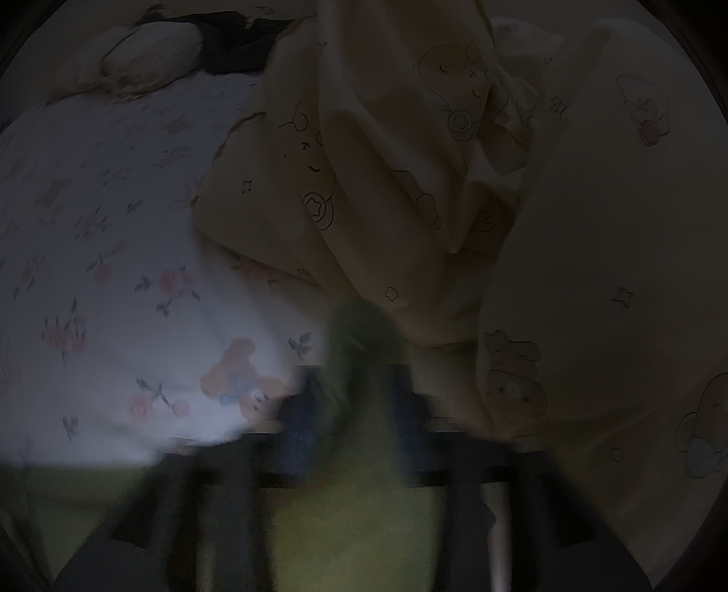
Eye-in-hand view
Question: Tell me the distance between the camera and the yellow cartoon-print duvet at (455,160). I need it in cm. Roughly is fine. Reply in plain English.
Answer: From the lens, the yellow cartoon-print duvet at (455,160) is about 12 cm away.

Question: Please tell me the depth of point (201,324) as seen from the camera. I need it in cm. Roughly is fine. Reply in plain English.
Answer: Point (201,324) is at a depth of 16 cm.

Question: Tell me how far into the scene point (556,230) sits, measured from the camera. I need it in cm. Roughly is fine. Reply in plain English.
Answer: The range from the camera to point (556,230) is 8 cm.

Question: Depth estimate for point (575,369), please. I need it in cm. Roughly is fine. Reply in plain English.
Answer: The distance from the camera to point (575,369) is 8 cm.

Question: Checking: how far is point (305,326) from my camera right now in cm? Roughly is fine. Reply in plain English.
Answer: The camera sees point (305,326) at a depth of 18 cm.

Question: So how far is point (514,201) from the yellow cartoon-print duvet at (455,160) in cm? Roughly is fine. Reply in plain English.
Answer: Measured point to point, point (514,201) and the yellow cartoon-print duvet at (455,160) are 4 cm apart.

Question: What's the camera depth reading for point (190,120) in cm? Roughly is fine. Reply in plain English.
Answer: In this image, the depth of point (190,120) is roughly 27 cm.

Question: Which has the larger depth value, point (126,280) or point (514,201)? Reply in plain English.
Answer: Comparing how far point (126,280) and point (514,201) are from the camera, the farther is point (126,280).

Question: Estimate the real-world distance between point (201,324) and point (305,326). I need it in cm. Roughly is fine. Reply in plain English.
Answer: A straight line from point (201,324) to point (305,326) would be 7 cm long.

